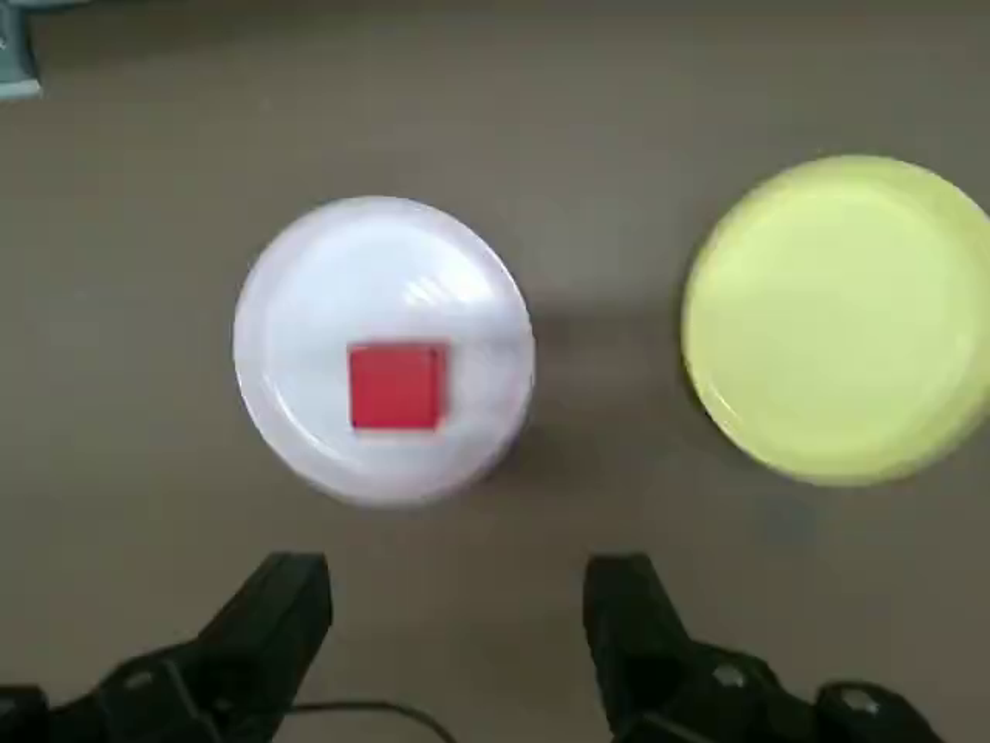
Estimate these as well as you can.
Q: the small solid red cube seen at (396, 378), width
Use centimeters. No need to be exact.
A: 5cm
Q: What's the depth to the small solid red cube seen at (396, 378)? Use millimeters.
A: 331mm
